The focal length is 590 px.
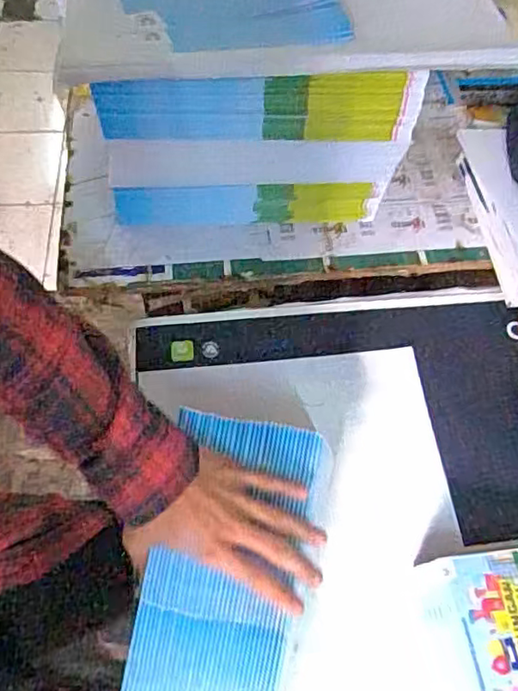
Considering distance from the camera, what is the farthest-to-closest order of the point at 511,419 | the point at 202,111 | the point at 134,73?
1. the point at 511,419
2. the point at 202,111
3. the point at 134,73

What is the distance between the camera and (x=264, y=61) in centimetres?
50.3

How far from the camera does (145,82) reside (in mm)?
496

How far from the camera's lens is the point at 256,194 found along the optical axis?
0.676 metres

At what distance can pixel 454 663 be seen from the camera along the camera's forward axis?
548 millimetres

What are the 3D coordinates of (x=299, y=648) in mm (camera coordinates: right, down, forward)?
(37, 266, 591)

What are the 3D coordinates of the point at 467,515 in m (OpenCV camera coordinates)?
(0.227, 0.176, 0.681)

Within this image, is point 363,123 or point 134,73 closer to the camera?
point 134,73

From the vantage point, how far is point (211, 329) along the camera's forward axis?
707 mm

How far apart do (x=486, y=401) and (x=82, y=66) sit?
55.3 cm

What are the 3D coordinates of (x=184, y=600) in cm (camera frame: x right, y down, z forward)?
(-5.7, 18.9, 49.2)

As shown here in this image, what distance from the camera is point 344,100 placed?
21.59 inches

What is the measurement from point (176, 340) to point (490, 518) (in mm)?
395

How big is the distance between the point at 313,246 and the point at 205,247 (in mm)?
135

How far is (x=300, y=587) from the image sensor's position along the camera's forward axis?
19.39 inches

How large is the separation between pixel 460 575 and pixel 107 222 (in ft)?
1.745

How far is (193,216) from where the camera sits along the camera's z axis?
706 millimetres

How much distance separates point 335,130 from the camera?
23.08 inches

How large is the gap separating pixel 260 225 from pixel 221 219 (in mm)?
52

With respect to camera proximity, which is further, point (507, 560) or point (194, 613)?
point (507, 560)

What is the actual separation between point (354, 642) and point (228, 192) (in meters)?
0.465

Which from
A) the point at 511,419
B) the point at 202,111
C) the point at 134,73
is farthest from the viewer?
the point at 511,419

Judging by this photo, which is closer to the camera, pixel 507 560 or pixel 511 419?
pixel 507 560
